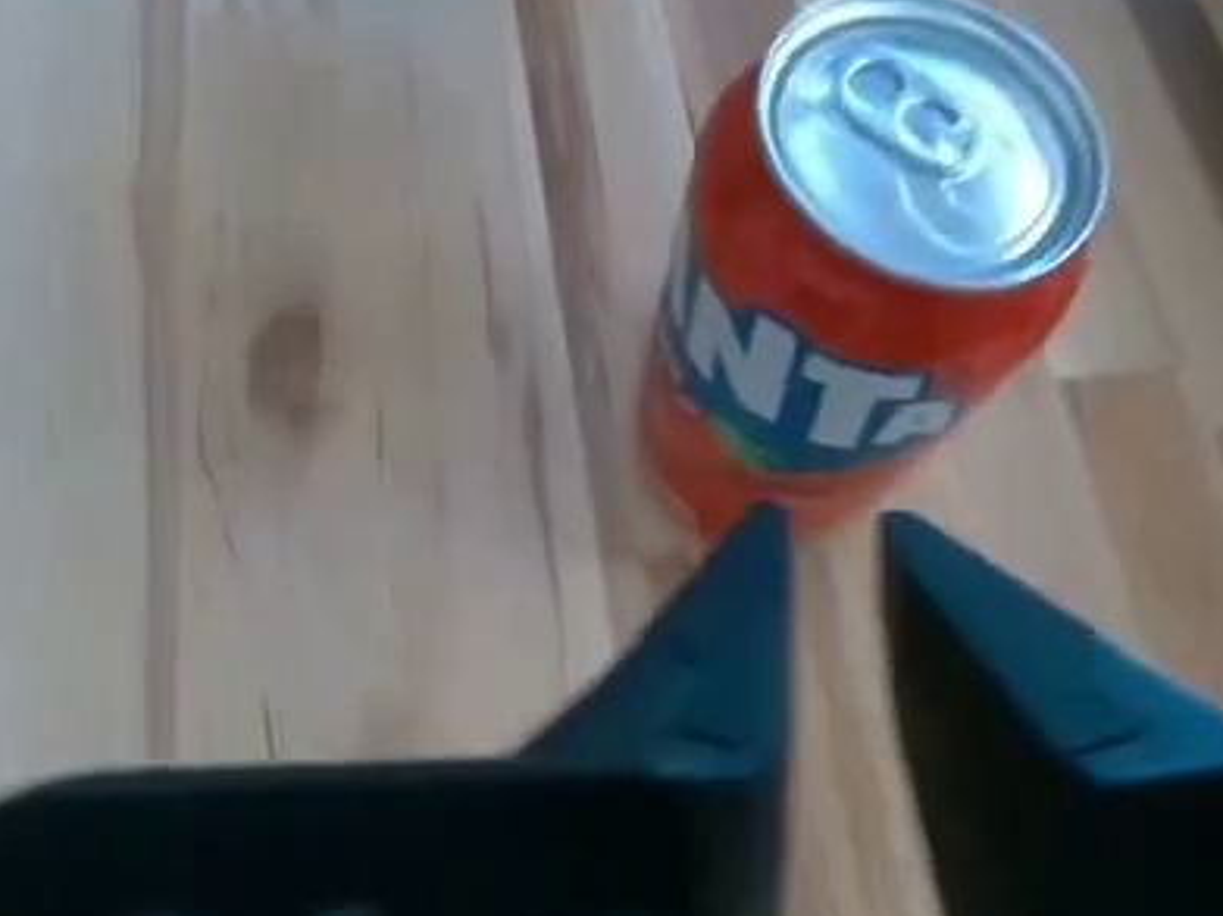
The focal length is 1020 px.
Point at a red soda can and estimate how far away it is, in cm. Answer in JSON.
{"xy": [893, 204], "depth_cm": 14.3}
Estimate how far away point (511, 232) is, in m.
0.265
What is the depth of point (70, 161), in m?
0.247
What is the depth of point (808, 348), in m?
0.155
